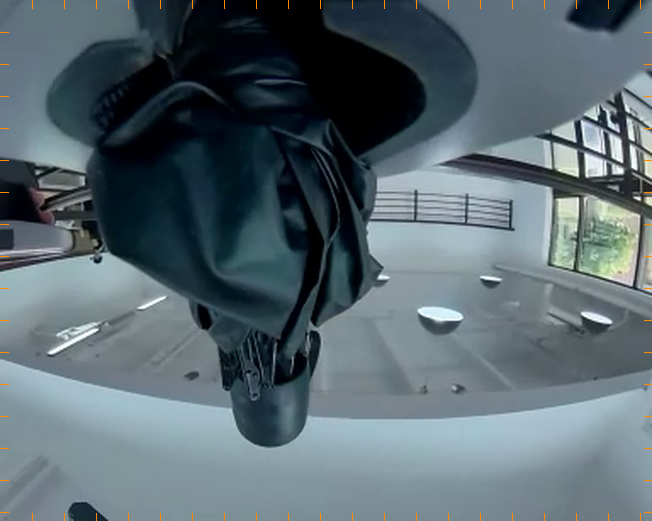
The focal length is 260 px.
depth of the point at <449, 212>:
7.24 m
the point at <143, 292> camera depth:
6.84 m
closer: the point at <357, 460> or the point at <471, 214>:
the point at <357, 460>
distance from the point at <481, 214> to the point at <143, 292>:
10.50 m
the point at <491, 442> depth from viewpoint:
1.23 m
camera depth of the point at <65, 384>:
1.12 m
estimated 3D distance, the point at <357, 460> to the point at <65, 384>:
2.13 m
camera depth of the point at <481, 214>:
7.22 m
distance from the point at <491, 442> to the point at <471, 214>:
7.16 m
